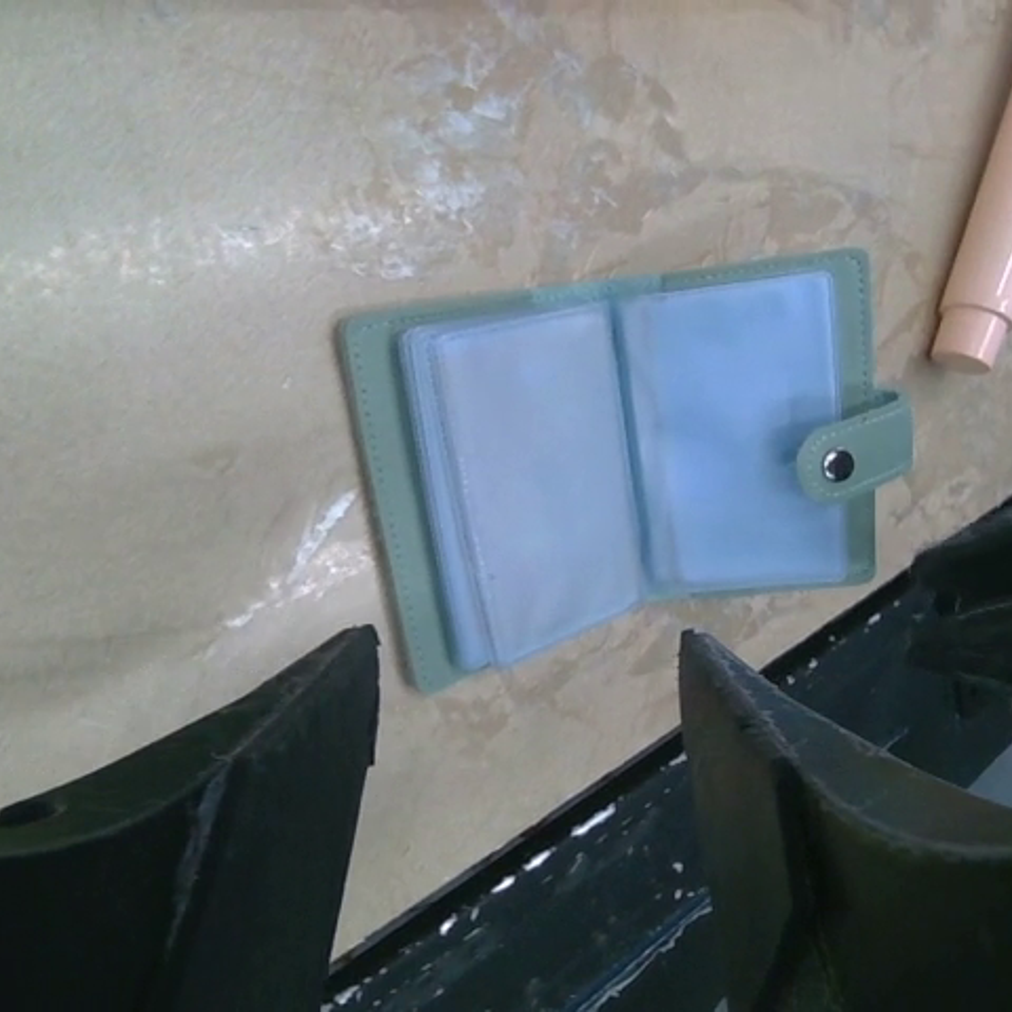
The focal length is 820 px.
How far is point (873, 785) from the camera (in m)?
0.080
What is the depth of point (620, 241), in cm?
25.1
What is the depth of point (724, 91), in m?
0.267
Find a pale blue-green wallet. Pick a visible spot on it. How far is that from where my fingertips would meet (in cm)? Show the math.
Where the fingertips would meet: pixel (524, 648), depth ≈ 14.8 cm
Pale blue-green wallet: pixel (587, 452), depth ≈ 23.6 cm
Ahead = object depth − fingertip depth = 23.6 − 14.8 = 8.8 cm
Right of the fingertips ≈ 1.3 cm
Down from the fingertips ≈ -4.2 cm
Straight-line distance = √(ahead² + right² + down²) = √(8.8² + 1.3² + (-4.2)²) = 9.8 cm
